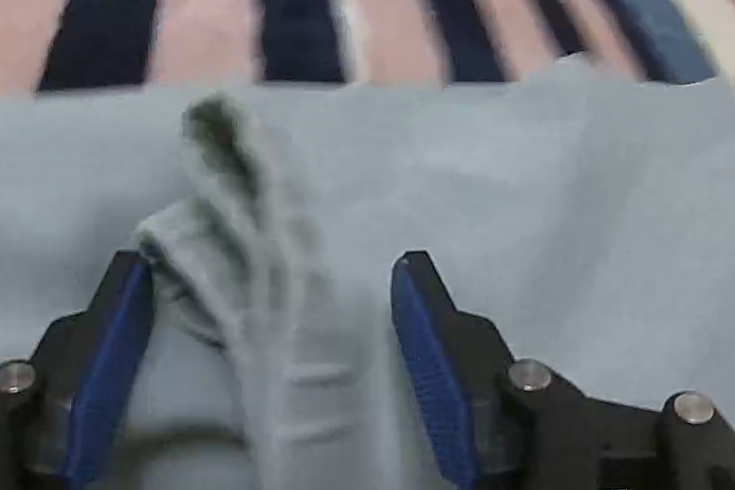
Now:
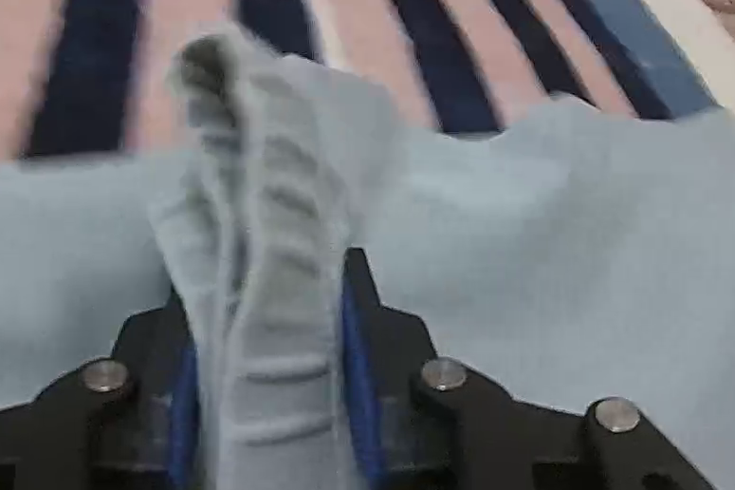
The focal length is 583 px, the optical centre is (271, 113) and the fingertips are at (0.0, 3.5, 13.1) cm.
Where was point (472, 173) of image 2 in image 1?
[480, 138]
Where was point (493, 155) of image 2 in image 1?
[501, 120]
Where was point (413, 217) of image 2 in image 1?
[426, 190]
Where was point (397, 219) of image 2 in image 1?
[413, 195]
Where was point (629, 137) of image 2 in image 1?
[634, 102]
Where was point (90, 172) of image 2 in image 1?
[115, 102]
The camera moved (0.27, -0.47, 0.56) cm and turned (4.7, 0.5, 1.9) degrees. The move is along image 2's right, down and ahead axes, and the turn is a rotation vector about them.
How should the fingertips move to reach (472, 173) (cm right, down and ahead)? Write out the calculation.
In image 1: (480, 138)
Lens distortion: too large to triangulate
Depth ~ 17.6 cm
Right of the camera ~ 6.4 cm
Down from the camera ~ 1.9 cm
From the fingertips = (right, down, depth) - fingertips = (6.4, 1.9, 17.6) - (0.0, 3.5, 13.1) = (6.4, -1.6, 4.5) cm
Between the fingers? no
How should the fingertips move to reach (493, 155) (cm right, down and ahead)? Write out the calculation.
In image 1: (501, 120)
Lens distortion: too large to triangulate
Depth ~ 18.6 cm
Right of the camera ~ 7.5 cm
Down from the camera ~ 1.4 cm
From the fingertips = (right, down, depth) - fingertips = (7.5, 1.4, 18.6) - (0.0, 3.5, 13.1) = (7.5, -2.1, 5.5) cm
Between the fingers? no
